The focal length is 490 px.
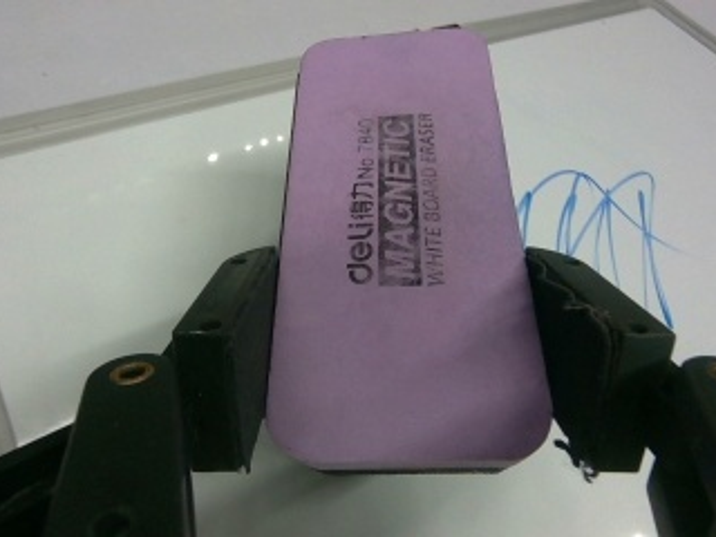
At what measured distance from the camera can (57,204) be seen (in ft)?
0.516

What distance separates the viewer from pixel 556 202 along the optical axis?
0.208m

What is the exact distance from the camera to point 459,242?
9.0cm

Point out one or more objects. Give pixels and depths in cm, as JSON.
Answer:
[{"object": "whiteboard", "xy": [101, 236], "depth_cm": 15.4}, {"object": "scribble", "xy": [594, 224], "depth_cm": 20.5}, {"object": "eraser", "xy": [406, 236], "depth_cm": 9.0}]

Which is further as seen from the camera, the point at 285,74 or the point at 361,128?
the point at 285,74

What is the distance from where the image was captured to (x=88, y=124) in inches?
6.99

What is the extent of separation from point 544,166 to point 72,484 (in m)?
0.216

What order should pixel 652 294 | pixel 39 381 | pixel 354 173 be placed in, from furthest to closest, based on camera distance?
pixel 652 294 → pixel 39 381 → pixel 354 173

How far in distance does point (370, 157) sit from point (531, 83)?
0.636 ft

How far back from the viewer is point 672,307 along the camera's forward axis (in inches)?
7.46

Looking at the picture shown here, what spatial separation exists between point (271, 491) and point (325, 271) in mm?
70

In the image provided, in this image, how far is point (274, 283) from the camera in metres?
0.093

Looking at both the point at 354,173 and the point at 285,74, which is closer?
the point at 354,173

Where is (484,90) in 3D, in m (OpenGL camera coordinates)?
(0.028, 0.039, -0.107)

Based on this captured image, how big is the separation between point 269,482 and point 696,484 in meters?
0.098

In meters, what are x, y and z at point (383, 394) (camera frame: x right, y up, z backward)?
(0.004, -0.021, -0.081)

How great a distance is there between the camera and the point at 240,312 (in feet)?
0.247

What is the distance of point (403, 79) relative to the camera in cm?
10.8
